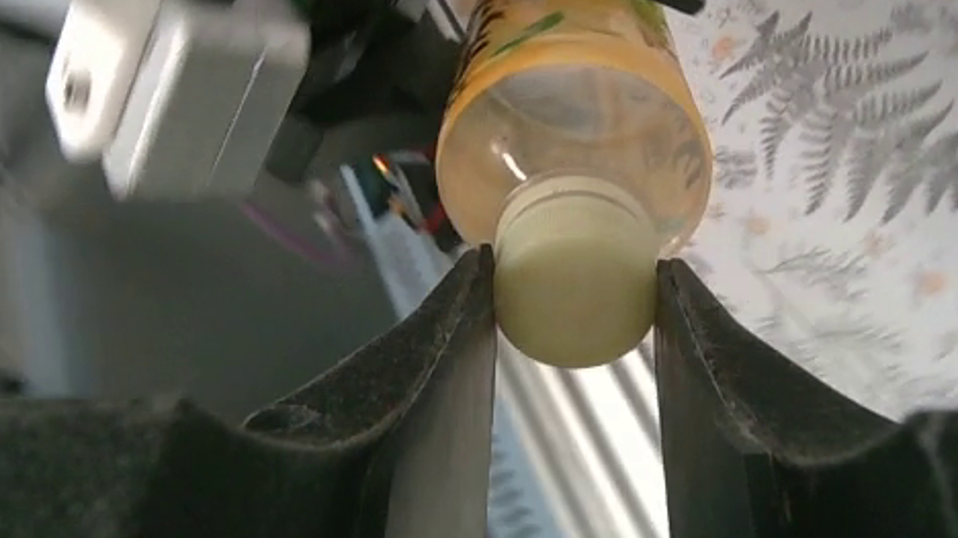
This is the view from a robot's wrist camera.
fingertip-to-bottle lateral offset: Left: 3 mm
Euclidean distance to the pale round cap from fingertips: 14 mm
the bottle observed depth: 178 mm
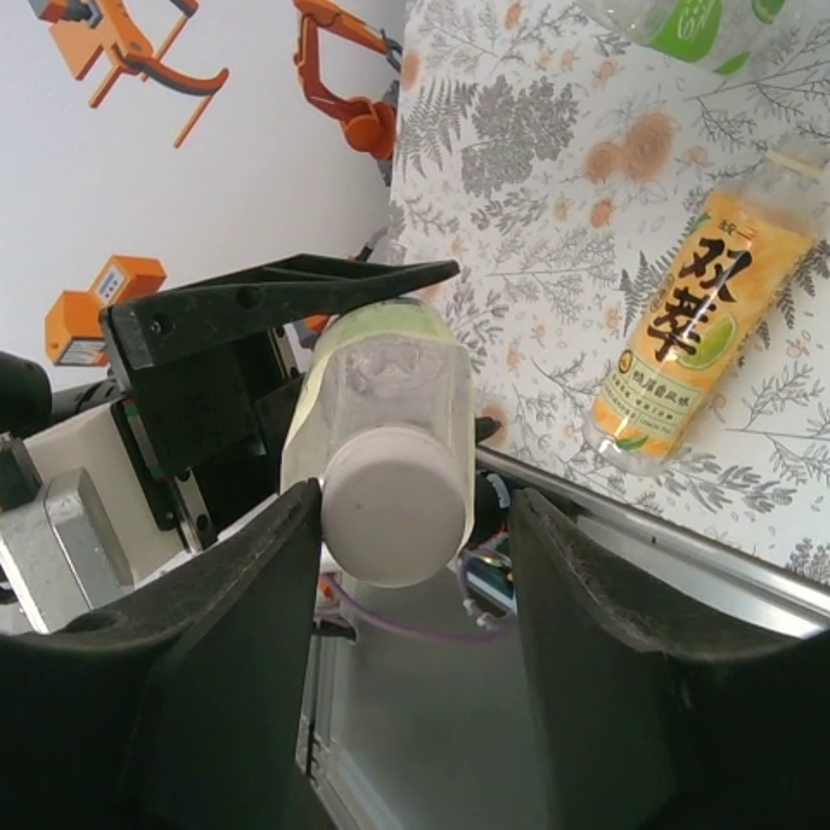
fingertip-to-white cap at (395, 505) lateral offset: Left: 4 mm
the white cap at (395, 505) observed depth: 144 mm
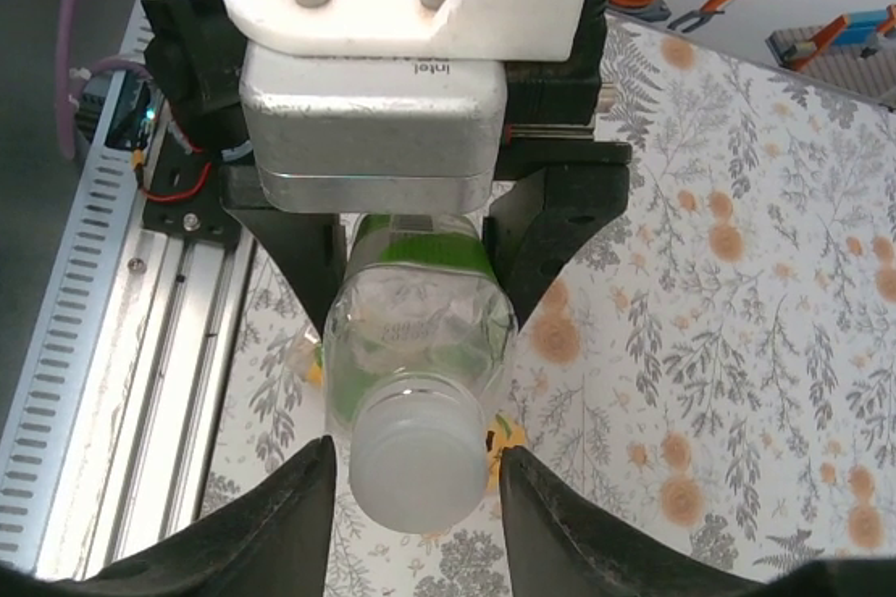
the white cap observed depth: 145 mm
